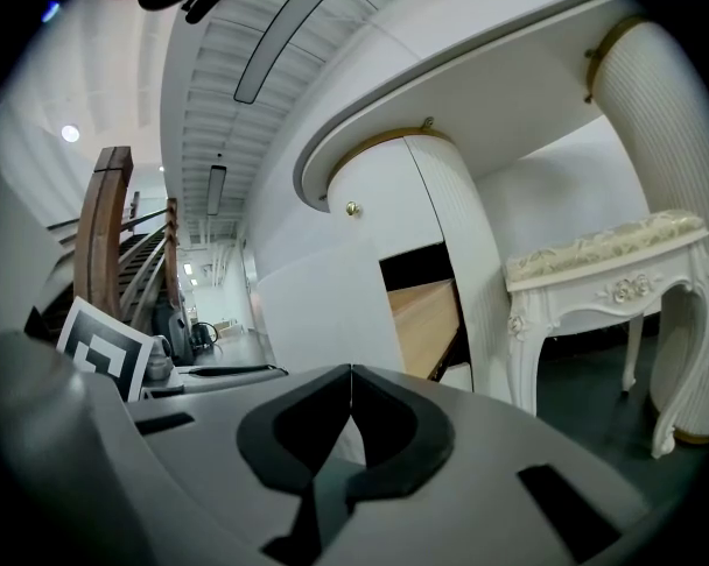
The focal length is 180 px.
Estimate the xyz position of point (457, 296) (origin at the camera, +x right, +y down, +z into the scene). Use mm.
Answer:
(188, 25, 294)

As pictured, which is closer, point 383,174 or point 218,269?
point 383,174

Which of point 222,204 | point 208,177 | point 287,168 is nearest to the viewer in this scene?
point 287,168

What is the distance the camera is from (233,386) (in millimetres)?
111

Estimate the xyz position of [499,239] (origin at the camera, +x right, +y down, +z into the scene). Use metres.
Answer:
(0.518, -0.156, 0.513)

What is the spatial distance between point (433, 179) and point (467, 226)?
0.342 feet

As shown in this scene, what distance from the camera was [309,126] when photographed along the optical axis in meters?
1.254

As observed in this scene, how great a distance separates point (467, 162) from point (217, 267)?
5494mm

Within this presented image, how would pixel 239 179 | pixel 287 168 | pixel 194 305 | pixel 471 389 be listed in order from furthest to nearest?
pixel 194 305, pixel 239 179, pixel 287 168, pixel 471 389

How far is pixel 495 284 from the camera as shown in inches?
11.10

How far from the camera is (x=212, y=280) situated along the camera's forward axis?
4119 mm

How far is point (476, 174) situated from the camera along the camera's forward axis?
1.585 ft

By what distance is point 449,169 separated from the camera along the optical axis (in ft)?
0.930

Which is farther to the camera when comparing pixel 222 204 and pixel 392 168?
pixel 222 204

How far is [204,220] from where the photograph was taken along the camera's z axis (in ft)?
9.644

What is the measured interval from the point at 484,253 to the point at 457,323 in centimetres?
14.3

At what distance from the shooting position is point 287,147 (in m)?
1.569

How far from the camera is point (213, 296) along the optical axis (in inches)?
163.13

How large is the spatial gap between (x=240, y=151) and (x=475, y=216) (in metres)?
3.002

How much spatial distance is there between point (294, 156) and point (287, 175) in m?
0.208

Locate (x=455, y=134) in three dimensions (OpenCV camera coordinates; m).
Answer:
(0.234, -0.347, 0.302)

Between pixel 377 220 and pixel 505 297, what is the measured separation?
0.972ft

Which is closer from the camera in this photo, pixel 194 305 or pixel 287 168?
pixel 287 168
